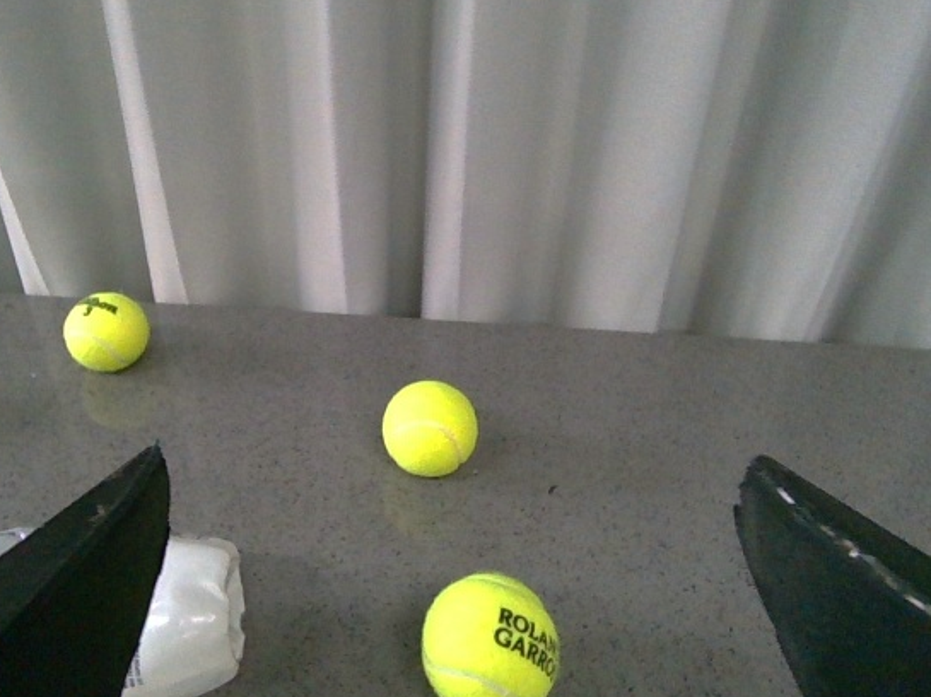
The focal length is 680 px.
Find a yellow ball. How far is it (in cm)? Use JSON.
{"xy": [105, 330], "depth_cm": 57.2}
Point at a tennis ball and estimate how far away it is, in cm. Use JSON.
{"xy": [489, 629], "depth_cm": 31.0}
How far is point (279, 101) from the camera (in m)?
0.609
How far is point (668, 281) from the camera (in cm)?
66.0
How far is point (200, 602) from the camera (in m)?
0.333
